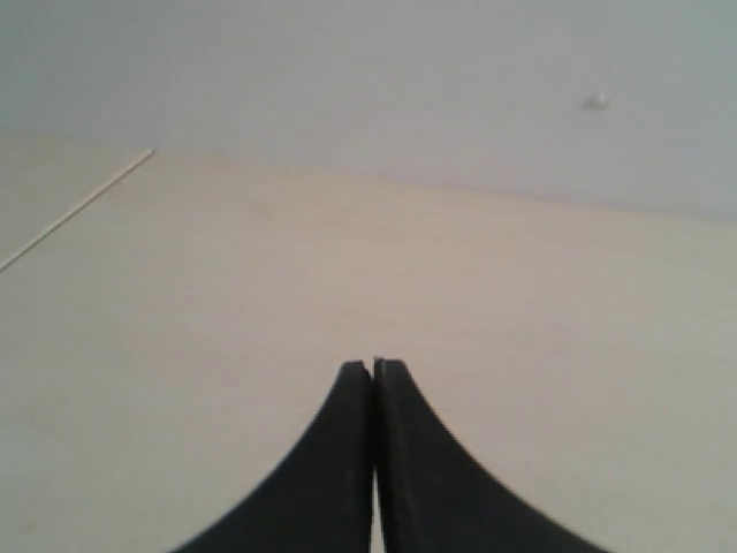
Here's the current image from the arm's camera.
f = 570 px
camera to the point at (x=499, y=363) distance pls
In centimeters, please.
around 43.8 cm
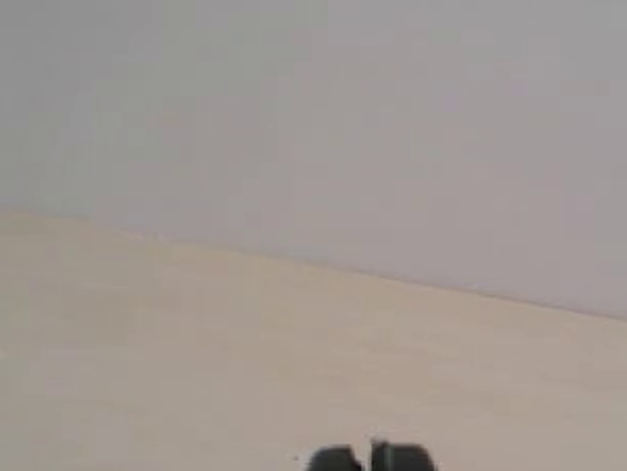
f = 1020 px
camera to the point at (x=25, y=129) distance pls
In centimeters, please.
around 70.3 cm
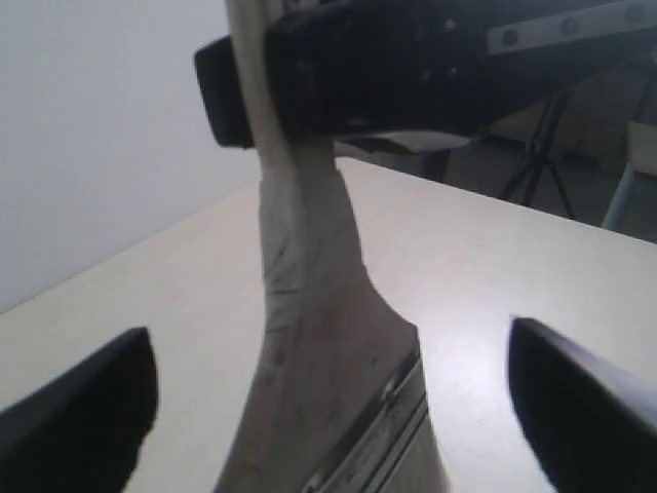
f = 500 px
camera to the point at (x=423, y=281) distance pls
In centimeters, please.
around 62.2 cm
